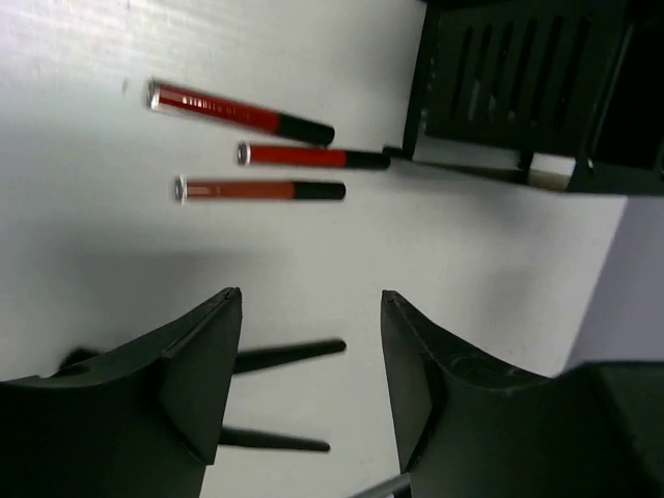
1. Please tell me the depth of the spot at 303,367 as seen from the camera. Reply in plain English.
Close to 312 millimetres.
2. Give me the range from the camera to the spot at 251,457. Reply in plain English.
The camera is 313 millimetres from the spot at 251,457.
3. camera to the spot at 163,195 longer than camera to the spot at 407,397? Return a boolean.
true
